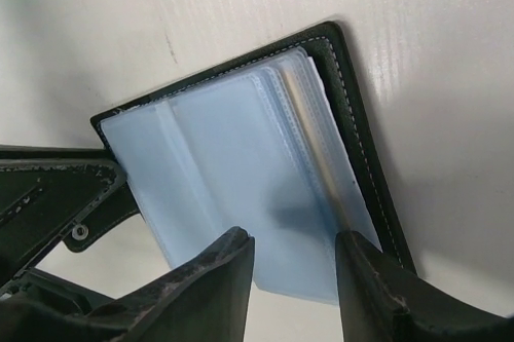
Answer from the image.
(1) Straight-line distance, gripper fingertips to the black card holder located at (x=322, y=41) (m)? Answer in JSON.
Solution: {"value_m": 0.070}
